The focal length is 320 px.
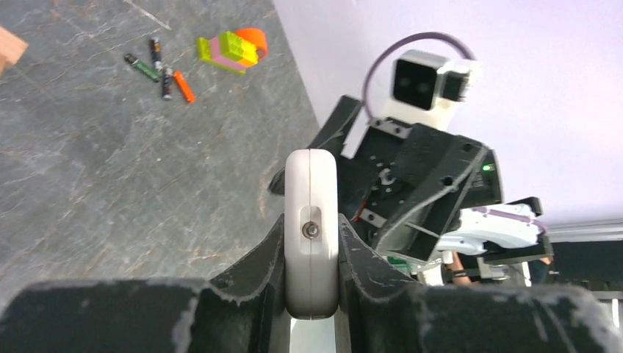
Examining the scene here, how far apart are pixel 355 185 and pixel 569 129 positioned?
2.094 ft

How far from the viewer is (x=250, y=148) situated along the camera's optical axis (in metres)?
0.538

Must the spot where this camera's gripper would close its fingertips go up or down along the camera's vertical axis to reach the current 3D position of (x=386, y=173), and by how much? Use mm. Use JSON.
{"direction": "up", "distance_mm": 22}

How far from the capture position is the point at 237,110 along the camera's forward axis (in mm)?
526

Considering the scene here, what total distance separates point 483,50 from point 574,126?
0.251 metres

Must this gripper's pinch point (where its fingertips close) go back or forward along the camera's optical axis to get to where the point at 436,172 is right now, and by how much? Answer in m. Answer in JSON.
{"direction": "forward", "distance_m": 0.082}

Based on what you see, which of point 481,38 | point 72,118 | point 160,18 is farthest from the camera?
point 481,38

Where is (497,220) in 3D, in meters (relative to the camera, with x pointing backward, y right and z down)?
(-0.448, 0.256, 0.062)

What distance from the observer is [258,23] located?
63.5cm

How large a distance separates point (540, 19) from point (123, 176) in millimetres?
739

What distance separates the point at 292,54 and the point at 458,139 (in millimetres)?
613

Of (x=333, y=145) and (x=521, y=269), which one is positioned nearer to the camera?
(x=333, y=145)

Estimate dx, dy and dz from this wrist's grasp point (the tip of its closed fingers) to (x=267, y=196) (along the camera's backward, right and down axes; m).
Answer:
(-0.411, -0.084, 0.015)

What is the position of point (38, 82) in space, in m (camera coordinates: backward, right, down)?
(-0.284, -0.251, -0.085)

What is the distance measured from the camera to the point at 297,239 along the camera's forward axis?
0.094m

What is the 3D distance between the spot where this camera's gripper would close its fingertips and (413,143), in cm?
15.1

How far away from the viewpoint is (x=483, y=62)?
655mm

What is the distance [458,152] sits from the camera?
237mm

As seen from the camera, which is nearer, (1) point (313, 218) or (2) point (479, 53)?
(1) point (313, 218)

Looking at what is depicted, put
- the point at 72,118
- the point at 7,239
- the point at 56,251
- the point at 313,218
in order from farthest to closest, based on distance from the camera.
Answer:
the point at 72,118 → the point at 56,251 → the point at 7,239 → the point at 313,218

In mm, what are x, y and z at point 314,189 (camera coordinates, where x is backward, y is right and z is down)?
(-99, -1, 4)

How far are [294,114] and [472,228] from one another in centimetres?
42.9

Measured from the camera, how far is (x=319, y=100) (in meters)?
0.798

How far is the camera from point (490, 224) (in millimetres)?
442

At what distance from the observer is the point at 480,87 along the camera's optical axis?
679 millimetres

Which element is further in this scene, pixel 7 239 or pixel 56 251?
pixel 56 251

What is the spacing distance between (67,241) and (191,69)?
0.897 feet
